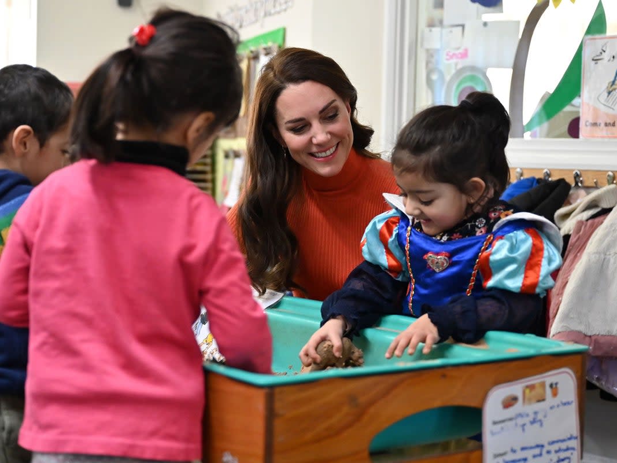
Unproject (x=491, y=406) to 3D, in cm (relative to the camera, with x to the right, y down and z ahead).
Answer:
(24, 23, 115)

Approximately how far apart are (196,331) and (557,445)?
0.90 meters

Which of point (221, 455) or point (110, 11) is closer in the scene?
point (221, 455)

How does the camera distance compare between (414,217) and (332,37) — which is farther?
(332,37)

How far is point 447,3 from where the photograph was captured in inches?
122

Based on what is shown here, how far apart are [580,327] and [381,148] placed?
135 cm

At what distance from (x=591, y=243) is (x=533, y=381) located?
3.42 ft

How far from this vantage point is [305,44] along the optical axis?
3.38 metres

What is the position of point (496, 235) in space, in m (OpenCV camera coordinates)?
(0.31, 0.01, 1.46)

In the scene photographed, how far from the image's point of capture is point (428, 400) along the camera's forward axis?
111 centimetres

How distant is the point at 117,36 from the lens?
437 centimetres

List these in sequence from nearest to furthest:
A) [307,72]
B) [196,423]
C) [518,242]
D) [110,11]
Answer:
[196,423] → [518,242] → [307,72] → [110,11]

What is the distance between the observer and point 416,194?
1480 mm

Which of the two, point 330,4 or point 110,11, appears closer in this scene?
point 330,4

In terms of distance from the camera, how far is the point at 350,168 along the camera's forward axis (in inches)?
83.4

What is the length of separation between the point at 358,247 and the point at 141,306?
3.70ft

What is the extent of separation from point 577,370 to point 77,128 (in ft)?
2.49

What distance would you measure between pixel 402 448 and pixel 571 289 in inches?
41.9

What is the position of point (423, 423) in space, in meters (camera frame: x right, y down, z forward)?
(0.15, 0.26, 1.16)

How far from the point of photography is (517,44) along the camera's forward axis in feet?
9.43

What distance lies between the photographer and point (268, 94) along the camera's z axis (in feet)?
6.68

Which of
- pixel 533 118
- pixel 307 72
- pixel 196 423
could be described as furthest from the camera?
pixel 533 118

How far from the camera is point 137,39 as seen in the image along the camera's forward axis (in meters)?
1.08
